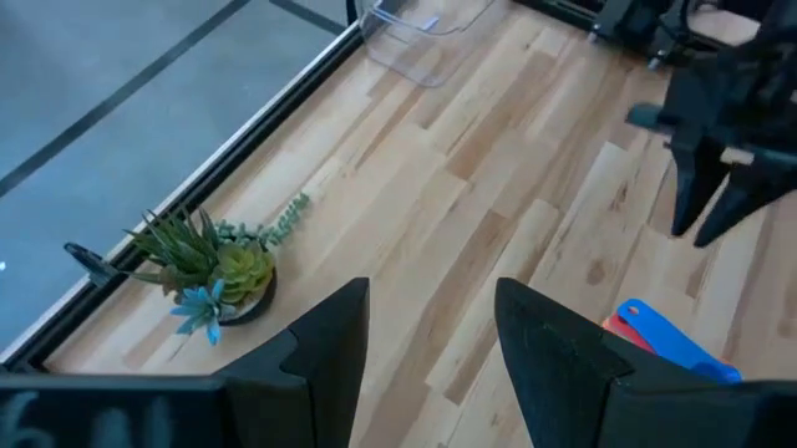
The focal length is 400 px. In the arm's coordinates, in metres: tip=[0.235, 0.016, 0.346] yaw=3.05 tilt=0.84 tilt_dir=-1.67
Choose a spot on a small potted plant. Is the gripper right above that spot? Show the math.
Small potted plant: at (212, 256)
Spot straight below the gripper: (409, 405)
Error right in the picture ≈ -0.201 m
Error up in the picture ≈ 0.131 m
Picture right, in the arm's axes = (cos(yaw), sin(yaw)) = (cos(3.05), sin(3.05)) = (-0.996, 0.091)
Picture up, in the arm's axes = (-sin(yaw), cos(yaw)) = (-0.091, -0.996)
Move = error right × picture right + error up × picture up = -0.201 × (-0.996, 0.091) + 0.131 × (-0.091, -0.996) = (0.188, -0.149) m
Target = tip + move = (0.235, 0.016) + (0.188, -0.149) = (0.423, -0.133) m
Length of the move = √(0.188² + (-0.149)²) = 0.240 m
Lined up (within 0.02 m)? 0.240 ≥ 0.02, so no
